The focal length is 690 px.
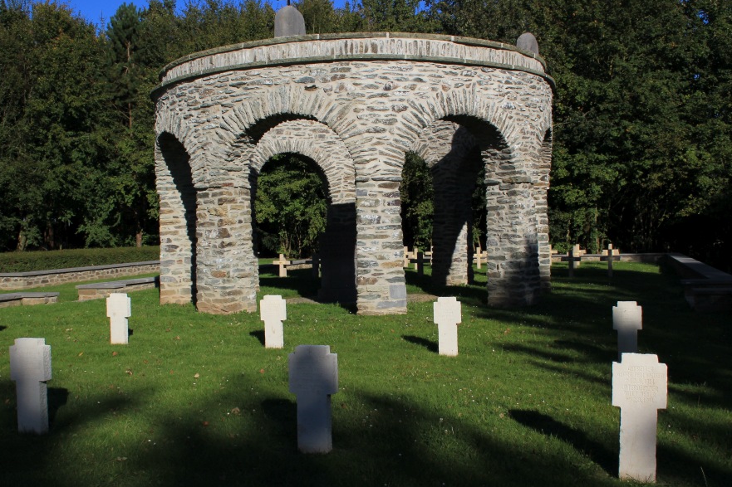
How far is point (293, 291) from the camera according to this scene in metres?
18.6

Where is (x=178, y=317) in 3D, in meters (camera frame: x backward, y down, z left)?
(-13.34, 1.43, 3.63)

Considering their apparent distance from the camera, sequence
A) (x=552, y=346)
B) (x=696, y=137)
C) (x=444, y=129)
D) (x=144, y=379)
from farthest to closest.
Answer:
(x=696, y=137) > (x=444, y=129) > (x=552, y=346) > (x=144, y=379)

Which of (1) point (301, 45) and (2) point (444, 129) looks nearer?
(1) point (301, 45)

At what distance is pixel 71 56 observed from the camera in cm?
3288

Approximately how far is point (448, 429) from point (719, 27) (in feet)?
101

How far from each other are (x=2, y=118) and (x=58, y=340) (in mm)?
26221

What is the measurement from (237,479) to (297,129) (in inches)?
607

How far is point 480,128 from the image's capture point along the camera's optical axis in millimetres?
13697

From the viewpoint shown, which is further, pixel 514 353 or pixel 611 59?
pixel 611 59

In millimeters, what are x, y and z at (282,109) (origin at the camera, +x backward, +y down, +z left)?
(-12737, -2465, 1530)

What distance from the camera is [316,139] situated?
1960 cm

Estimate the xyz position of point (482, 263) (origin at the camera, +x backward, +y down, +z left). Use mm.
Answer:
(-28289, 818, -4773)

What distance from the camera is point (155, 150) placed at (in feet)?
50.4

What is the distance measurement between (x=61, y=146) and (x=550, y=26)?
945 inches

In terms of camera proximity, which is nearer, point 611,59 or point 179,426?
point 179,426

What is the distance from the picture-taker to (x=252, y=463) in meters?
5.20

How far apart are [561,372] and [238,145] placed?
8.01m

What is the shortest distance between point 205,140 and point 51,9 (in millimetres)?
29857

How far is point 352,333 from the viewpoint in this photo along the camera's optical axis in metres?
10.7

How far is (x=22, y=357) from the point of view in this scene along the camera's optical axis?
5871 mm

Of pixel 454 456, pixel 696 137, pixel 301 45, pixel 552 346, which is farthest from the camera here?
pixel 696 137

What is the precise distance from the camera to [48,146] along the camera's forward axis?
3230 centimetres
